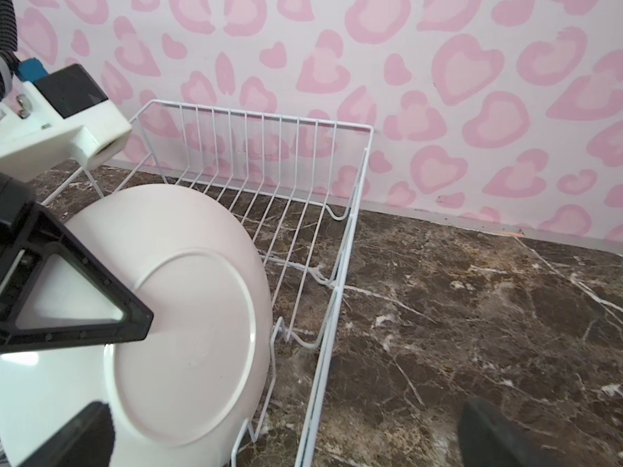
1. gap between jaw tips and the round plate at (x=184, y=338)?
145 mm
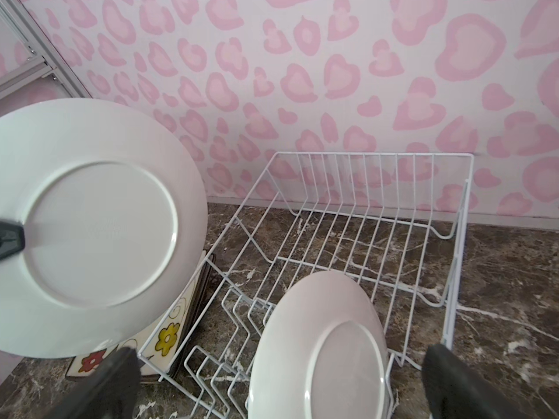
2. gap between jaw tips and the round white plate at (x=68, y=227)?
188 mm
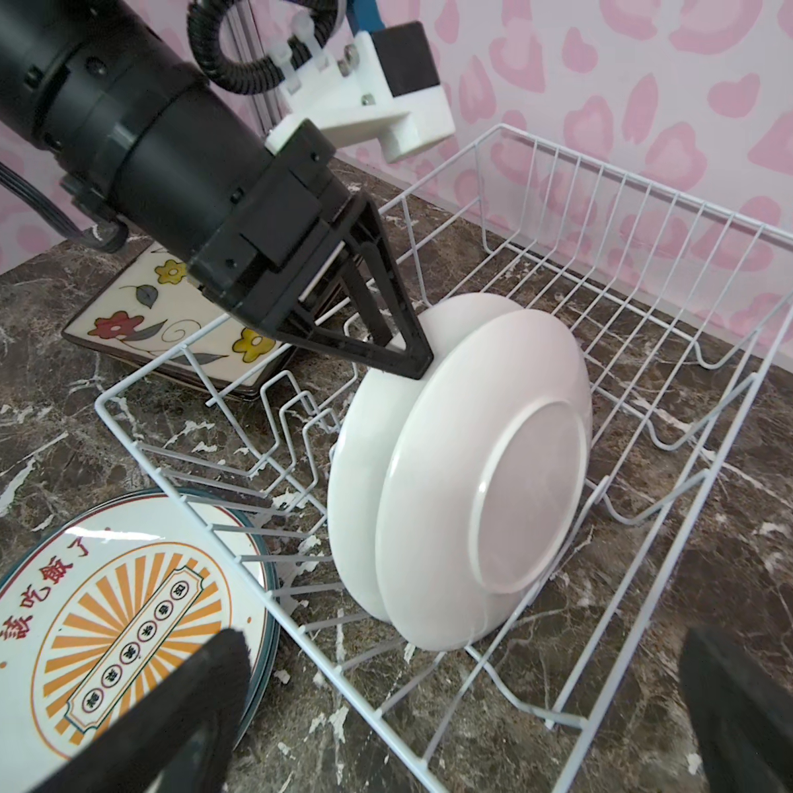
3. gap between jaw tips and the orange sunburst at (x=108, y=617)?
341 mm
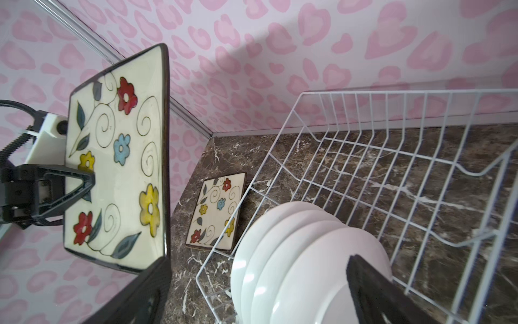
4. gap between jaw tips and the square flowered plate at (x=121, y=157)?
211 mm
